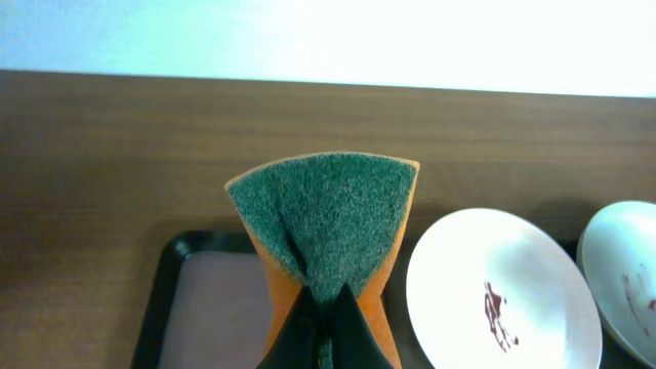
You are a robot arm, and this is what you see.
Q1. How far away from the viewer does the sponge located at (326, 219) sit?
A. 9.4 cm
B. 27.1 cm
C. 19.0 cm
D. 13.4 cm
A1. A. 9.4 cm

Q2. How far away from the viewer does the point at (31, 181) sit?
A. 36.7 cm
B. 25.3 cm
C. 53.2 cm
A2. A. 36.7 cm

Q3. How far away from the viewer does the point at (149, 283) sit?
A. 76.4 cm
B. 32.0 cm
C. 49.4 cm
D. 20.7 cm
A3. B. 32.0 cm

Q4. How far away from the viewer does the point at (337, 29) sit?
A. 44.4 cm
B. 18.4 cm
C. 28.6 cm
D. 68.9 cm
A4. A. 44.4 cm

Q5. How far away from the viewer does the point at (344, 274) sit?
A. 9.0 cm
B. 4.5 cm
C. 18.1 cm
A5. A. 9.0 cm

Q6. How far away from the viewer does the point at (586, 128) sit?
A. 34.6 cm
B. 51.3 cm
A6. B. 51.3 cm

